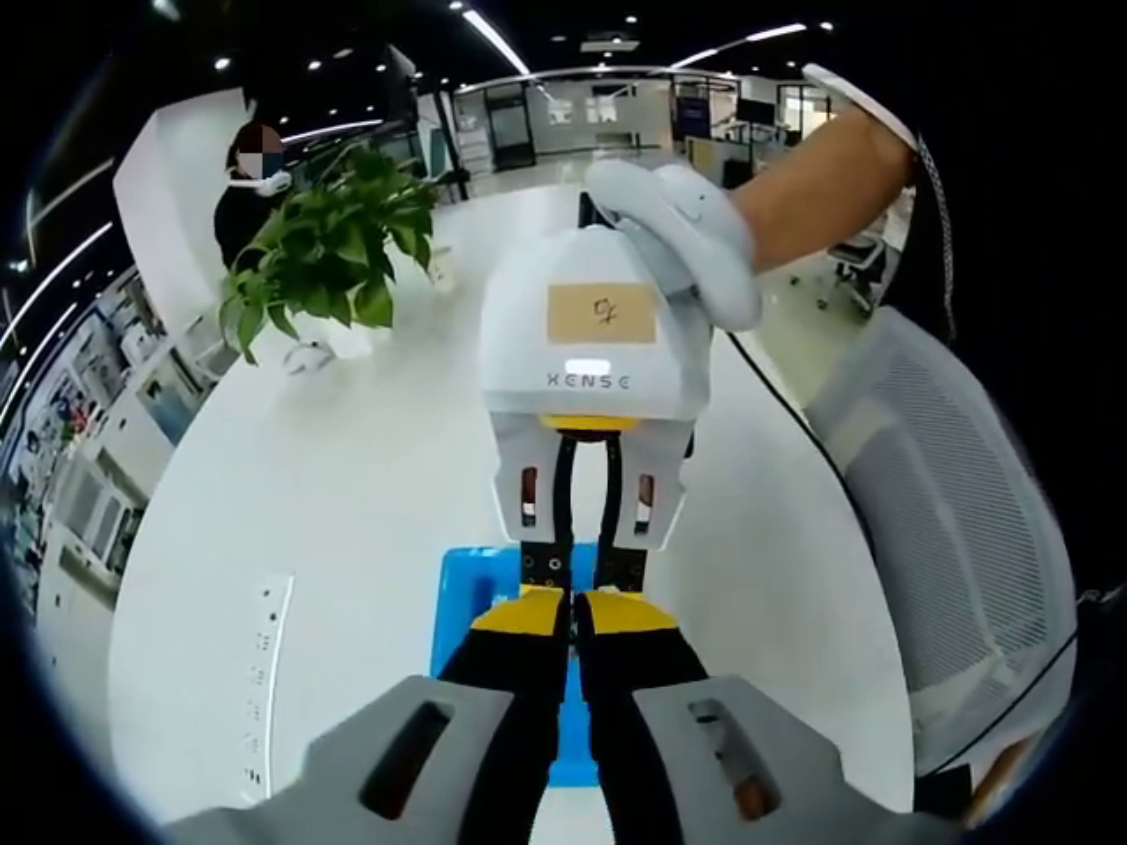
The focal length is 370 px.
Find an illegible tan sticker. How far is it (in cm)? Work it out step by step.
Position in the image: (608, 312)
Opposite edges: (548, 314), (654, 314)
Apparent size = 654 - 548 = 106 px
Real size ≈ 2.5 cm
Distance = focal length * real size / apparent size = 370 * 2.5 / 106 = 8.7 cm
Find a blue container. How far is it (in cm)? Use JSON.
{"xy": [479, 580], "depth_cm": 27.6}
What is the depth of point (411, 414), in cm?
44.2
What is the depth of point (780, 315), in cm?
180.2
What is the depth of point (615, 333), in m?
0.084
